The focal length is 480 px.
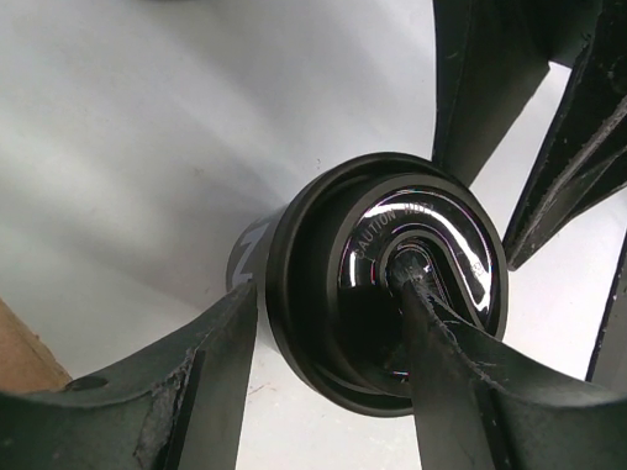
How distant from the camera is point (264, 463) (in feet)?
0.768

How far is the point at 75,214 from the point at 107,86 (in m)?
0.056

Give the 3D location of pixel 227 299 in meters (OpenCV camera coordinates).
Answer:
(-0.023, 0.017, 0.129)

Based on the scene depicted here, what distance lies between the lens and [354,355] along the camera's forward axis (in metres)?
0.136

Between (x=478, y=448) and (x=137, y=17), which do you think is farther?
(x=137, y=17)

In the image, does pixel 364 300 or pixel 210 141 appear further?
pixel 210 141

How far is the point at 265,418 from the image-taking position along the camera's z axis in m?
0.236

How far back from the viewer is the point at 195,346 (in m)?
0.095

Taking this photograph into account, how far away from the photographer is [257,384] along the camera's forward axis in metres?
0.235

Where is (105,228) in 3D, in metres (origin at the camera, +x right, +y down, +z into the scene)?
(-0.087, -0.003, 0.206)

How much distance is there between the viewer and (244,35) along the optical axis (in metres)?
0.243

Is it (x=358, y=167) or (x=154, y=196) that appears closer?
(x=358, y=167)

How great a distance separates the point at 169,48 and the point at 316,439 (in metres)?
0.205

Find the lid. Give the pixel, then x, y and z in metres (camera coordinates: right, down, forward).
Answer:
(427, 246), at (0.037, 0.004, 0.154)

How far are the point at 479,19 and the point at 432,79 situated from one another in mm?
166

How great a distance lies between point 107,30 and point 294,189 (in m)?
0.110

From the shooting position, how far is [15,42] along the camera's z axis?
0.193 metres

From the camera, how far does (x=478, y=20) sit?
0.146 meters
